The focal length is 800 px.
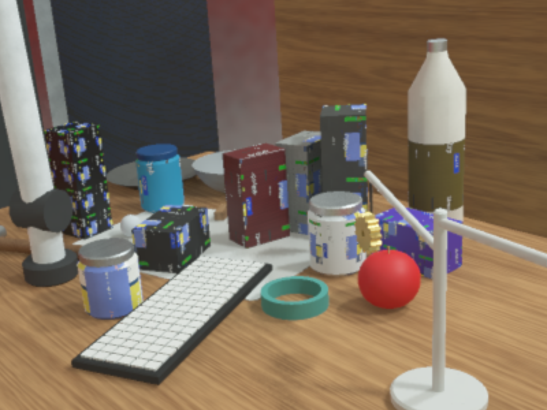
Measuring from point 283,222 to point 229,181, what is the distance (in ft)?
0.393

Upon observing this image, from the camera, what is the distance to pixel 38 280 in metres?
1.249

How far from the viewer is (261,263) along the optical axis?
1253 millimetres

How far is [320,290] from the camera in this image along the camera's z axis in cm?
115.0

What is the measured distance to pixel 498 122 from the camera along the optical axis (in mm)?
1644

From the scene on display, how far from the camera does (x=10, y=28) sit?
1.134 metres

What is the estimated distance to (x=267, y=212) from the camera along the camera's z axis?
1.363 m

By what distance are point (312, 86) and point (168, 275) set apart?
892 millimetres

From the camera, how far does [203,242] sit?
134.9 centimetres

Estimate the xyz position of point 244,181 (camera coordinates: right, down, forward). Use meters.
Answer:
(-0.049, -0.039, 1.322)

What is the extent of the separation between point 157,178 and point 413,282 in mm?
622

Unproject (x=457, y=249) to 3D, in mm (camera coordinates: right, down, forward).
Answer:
(269, 66, 1227)

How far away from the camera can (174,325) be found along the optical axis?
1064mm

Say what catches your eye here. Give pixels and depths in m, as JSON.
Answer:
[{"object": "gear", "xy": [368, 233], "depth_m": 0.981}, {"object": "box", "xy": [171, 238], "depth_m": 1.255}, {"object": "jar", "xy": [159, 176], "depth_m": 1.536}]
